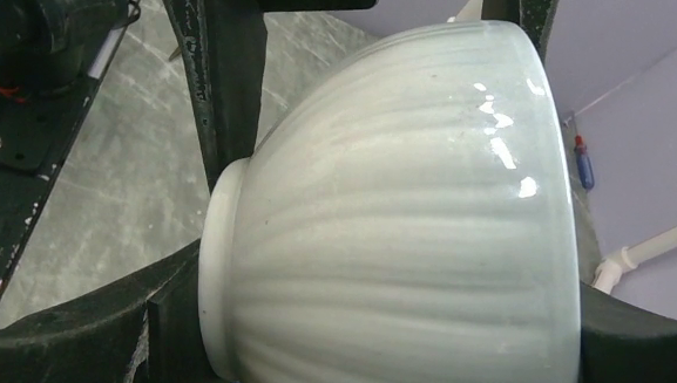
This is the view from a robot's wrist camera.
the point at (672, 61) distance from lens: 74.0 cm
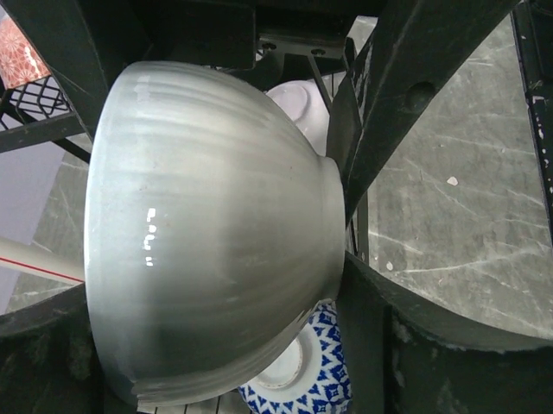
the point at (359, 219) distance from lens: 39.9 cm
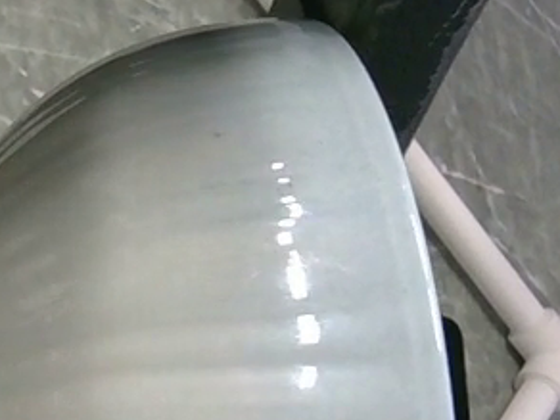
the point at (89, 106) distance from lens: 9.8 cm
